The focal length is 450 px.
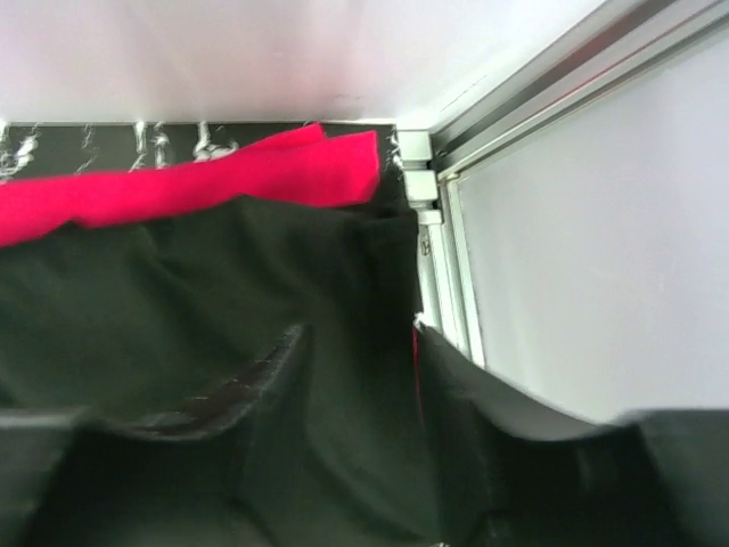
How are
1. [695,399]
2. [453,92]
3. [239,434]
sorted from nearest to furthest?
[239,434] < [695,399] < [453,92]

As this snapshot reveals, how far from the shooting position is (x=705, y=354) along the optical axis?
0.196m

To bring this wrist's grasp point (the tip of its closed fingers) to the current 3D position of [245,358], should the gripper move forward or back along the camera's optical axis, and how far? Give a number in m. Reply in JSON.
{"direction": "forward", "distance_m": 0.078}

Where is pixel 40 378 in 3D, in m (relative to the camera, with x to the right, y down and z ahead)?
(-0.151, 0.046, 0.203)

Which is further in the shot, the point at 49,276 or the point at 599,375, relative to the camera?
the point at 599,375

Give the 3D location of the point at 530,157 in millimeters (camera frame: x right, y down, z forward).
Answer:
(101, -76, 278)

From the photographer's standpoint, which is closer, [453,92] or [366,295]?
[366,295]

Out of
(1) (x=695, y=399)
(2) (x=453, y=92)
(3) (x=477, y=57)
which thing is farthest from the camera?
(2) (x=453, y=92)

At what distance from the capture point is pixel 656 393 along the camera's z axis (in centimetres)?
22.1

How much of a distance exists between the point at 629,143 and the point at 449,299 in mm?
159

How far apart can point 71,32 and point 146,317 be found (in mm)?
123

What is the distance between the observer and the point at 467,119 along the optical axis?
0.993ft

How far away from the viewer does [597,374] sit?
9.98 inches

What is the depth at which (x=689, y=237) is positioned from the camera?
196mm

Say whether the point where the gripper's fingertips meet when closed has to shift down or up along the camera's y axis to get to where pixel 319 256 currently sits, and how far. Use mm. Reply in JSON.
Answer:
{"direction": "up", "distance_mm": 31}

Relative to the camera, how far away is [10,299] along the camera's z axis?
0.201m

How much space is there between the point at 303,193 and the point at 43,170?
13.6cm

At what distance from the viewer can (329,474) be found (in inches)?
9.32

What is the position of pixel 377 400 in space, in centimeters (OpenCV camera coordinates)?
(0.5, 6.8, 24.9)

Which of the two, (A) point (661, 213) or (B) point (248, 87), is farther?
(B) point (248, 87)

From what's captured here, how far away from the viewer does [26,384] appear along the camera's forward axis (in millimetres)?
202

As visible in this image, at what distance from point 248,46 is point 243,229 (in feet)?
0.283

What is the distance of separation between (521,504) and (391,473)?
8.07 inches

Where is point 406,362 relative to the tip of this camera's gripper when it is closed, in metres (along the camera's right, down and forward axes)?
(0.023, 0.029, 0.108)

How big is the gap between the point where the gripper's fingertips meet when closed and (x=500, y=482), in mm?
80

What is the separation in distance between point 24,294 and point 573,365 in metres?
0.294

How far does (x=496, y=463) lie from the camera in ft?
0.253
